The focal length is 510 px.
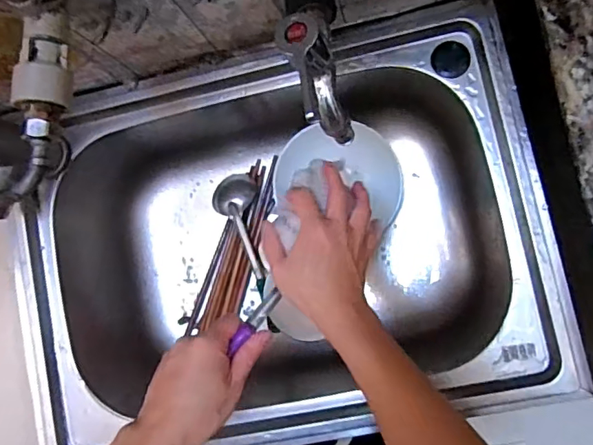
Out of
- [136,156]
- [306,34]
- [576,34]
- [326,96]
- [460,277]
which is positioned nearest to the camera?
[306,34]

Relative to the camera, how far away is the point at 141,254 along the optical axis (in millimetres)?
697

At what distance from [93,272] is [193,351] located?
297 millimetres

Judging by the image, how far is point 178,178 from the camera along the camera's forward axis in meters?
0.70

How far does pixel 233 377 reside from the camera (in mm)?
409

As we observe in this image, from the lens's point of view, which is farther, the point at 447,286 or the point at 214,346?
the point at 447,286

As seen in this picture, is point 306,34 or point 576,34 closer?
point 306,34

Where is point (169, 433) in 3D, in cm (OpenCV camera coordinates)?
(-8.9, 14.8, 37.6)

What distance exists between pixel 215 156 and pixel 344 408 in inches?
14.72

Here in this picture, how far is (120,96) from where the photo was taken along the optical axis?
1.768 feet

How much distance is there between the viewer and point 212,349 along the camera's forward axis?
1.324 ft

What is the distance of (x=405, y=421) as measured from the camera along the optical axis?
0.38 m

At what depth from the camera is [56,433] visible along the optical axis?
541 mm

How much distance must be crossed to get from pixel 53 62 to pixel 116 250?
1.202ft

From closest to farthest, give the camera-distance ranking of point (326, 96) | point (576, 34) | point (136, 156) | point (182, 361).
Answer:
point (326, 96) < point (182, 361) < point (576, 34) < point (136, 156)

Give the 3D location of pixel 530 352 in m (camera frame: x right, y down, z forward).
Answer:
(0.218, 0.121, 0.475)

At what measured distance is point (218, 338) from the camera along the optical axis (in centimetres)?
40.8

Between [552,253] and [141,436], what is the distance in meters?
0.37

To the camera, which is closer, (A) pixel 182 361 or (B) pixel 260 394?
(A) pixel 182 361

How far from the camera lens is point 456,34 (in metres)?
0.49

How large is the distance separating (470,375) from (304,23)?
1.177ft

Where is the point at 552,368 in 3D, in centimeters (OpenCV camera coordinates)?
(23.2, 13.2, 46.3)

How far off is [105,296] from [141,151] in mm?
188
